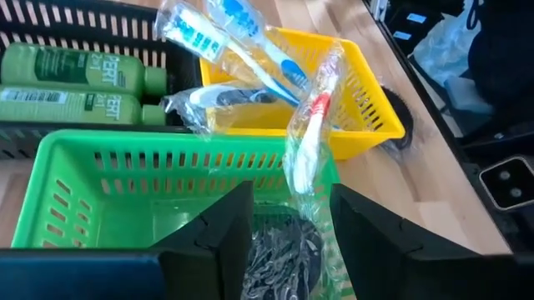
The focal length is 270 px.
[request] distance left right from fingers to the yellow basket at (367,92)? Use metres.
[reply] 0.079 right
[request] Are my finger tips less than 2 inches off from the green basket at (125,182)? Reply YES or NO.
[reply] NO.
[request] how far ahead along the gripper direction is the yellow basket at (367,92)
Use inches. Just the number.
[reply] 6.0
